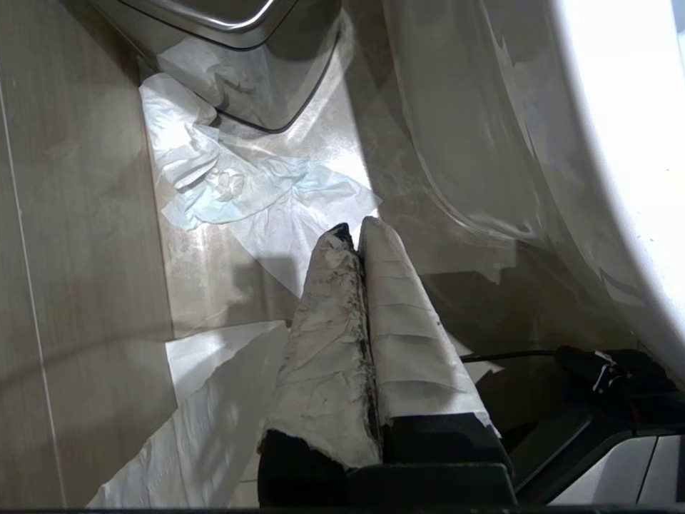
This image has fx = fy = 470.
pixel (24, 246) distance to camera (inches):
13.3
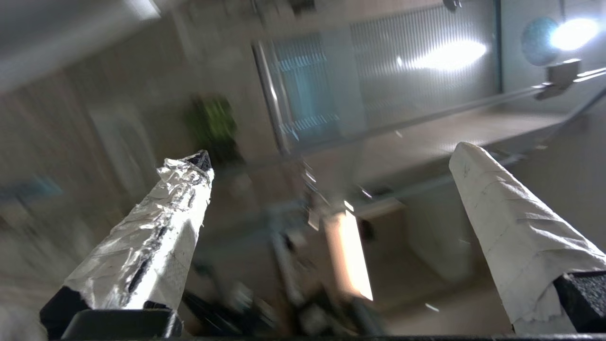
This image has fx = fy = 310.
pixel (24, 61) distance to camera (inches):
25.6
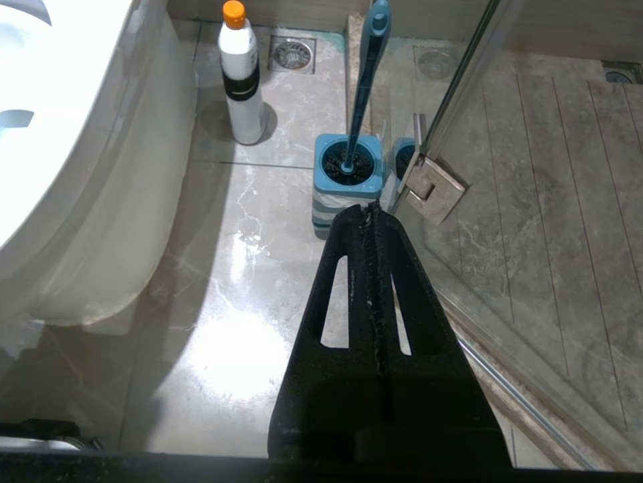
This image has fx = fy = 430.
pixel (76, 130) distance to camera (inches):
14.4
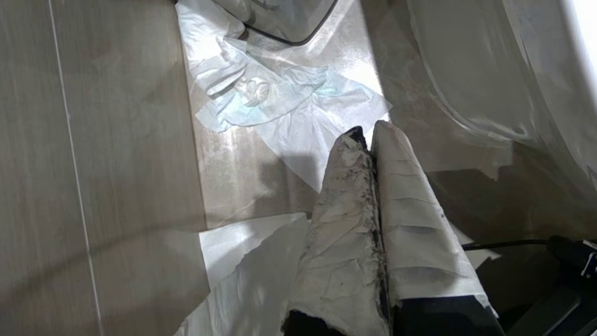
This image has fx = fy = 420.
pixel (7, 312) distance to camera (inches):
10.9
